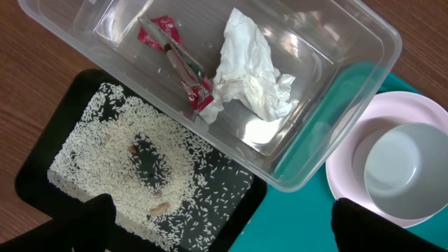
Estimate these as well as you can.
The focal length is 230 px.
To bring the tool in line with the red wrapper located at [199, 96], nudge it left.
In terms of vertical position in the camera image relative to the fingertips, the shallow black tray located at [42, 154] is further up.
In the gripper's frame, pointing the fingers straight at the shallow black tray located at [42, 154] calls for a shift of 245 mm left and 94 mm down.
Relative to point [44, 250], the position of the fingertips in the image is higher.
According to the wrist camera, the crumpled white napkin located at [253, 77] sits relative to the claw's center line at 8 mm up.
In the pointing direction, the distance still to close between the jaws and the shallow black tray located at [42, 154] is 183 mm.
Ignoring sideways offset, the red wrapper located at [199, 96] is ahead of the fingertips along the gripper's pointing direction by 191 mm.
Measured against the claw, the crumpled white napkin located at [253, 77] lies right.
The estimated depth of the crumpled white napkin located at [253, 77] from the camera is 263 mm.
